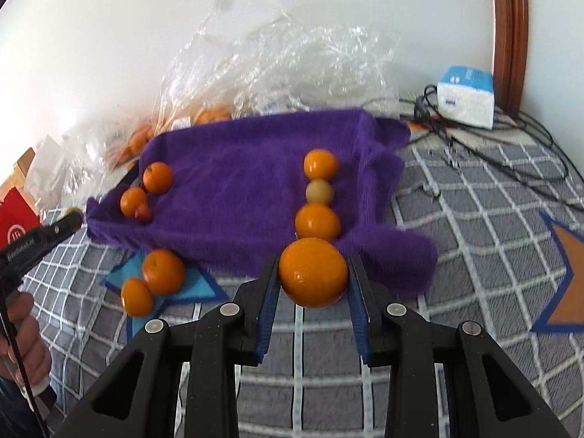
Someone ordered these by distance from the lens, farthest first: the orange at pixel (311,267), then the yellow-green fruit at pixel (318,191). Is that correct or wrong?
wrong
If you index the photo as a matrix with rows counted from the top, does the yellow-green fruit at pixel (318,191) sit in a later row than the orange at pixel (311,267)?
no
